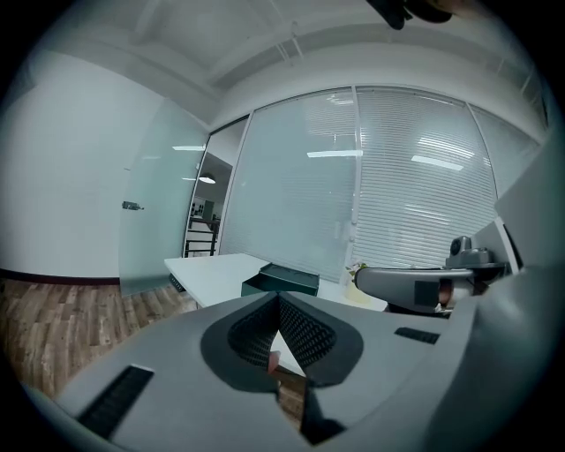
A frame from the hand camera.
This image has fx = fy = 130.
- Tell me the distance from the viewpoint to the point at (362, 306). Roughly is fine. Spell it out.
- forty-nine centimetres
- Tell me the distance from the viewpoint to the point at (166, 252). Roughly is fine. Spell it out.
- one hundred fifty-five centimetres
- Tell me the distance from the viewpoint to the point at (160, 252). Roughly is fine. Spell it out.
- one hundred forty-six centimetres
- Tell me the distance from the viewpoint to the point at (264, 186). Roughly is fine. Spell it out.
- one hundred twelve centimetres
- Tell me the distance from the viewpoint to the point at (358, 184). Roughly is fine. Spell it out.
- seventy-seven centimetres
